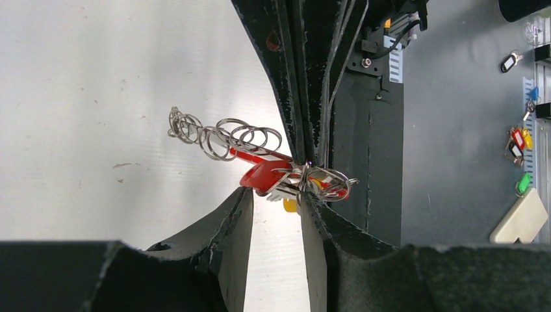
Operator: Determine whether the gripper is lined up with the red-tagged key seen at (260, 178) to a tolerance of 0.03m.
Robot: yes
